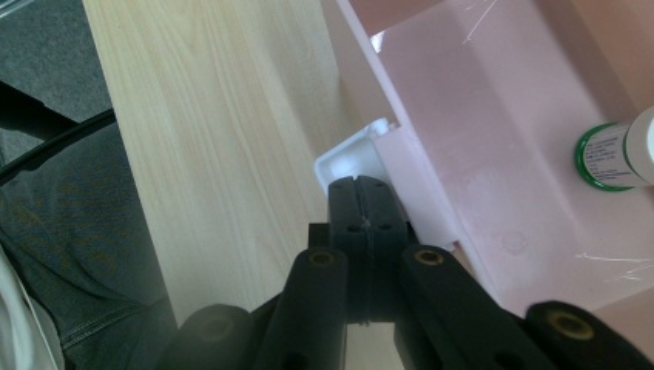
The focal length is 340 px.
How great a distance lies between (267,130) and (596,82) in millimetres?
203

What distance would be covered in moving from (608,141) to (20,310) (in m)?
0.439

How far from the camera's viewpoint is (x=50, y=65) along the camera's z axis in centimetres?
100.9

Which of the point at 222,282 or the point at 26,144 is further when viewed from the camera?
the point at 26,144

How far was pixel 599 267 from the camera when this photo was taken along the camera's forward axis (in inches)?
7.51

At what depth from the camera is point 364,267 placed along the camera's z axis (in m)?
0.080

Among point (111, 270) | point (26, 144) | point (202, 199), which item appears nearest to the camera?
point (202, 199)

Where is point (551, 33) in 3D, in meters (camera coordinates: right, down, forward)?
(0.137, -0.092, 0.202)

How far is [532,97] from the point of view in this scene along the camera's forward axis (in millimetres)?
201

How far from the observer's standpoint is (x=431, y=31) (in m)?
0.213

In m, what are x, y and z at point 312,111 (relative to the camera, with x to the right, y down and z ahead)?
(-0.009, -0.048, 0.223)

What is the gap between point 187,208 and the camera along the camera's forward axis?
0.230 meters

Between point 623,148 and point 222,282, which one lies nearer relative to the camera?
point 623,148

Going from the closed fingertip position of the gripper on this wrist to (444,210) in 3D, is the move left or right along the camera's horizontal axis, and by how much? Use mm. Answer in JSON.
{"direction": "right", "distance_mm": 21}

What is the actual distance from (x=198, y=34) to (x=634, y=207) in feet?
0.976

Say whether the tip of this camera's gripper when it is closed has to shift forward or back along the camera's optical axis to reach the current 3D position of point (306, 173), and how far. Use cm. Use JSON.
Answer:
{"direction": "forward", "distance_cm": 10.8}

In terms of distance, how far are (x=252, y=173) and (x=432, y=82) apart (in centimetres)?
13.0

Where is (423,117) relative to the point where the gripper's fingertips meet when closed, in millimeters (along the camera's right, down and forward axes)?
(52, -48, 96)

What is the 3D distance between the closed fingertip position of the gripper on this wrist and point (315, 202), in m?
0.107

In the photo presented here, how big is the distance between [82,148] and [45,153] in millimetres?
138

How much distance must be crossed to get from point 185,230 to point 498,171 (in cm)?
20.6

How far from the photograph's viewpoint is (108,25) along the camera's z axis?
0.819 feet

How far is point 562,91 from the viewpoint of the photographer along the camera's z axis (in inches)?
7.83

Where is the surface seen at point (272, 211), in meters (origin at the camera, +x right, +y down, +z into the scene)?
(-0.036, 0.018, 0.221)

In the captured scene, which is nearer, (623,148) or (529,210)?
(623,148)

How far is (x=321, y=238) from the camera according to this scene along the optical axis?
3.50 inches

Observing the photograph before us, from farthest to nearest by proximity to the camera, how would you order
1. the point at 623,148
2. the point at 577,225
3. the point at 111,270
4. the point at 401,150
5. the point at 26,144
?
the point at 26,144 > the point at 111,270 > the point at 577,225 > the point at 623,148 > the point at 401,150
